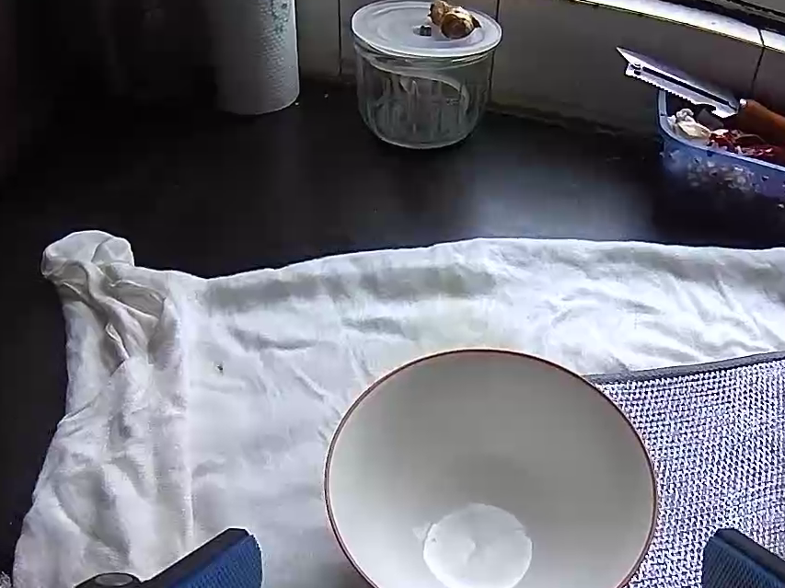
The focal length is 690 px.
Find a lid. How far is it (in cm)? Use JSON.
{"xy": [387, 28], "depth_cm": 41.8}
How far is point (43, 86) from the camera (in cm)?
40.4
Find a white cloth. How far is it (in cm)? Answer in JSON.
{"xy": [209, 393], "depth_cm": 31.1}
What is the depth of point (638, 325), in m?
0.366
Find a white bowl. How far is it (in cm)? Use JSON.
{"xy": [490, 493], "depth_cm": 26.7}
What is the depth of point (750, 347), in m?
0.361
